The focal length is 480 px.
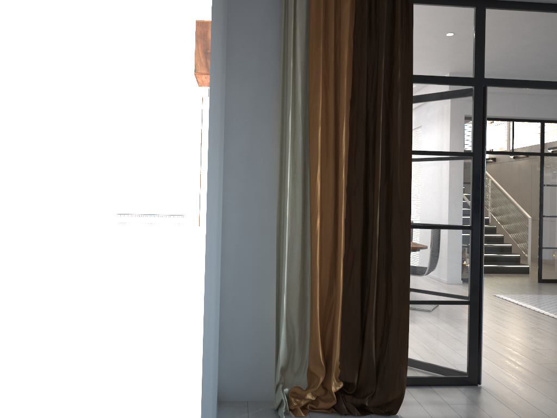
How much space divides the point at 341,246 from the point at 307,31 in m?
1.36

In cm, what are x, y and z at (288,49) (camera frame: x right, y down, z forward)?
(6, -91, 298)

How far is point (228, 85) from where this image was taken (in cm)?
302

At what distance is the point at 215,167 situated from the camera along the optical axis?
204cm

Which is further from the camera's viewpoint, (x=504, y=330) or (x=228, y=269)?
(x=504, y=330)

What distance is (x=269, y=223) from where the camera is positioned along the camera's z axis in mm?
3038

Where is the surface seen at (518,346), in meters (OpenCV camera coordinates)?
(2.15, 1.35, 4.31)

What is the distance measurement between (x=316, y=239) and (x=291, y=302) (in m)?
0.43

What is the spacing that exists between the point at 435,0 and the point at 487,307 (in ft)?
13.4

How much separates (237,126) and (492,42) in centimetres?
192

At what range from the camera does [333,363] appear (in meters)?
2.87

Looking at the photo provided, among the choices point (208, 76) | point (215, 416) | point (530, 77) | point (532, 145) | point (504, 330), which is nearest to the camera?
point (215, 416)

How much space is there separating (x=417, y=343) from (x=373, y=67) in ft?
6.19

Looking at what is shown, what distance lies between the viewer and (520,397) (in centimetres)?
317

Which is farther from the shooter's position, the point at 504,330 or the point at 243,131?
the point at 504,330

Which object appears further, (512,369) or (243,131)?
(512,369)

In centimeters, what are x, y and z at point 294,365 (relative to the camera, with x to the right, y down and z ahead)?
(10, 105, 299)

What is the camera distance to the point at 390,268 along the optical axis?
293cm

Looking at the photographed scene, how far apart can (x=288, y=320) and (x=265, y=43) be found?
173cm

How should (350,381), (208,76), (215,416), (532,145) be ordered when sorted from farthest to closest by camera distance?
(532,145), (208,76), (350,381), (215,416)

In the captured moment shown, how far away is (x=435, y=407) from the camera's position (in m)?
2.98

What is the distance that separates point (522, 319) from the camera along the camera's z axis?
17.7ft

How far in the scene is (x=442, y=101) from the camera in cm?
336
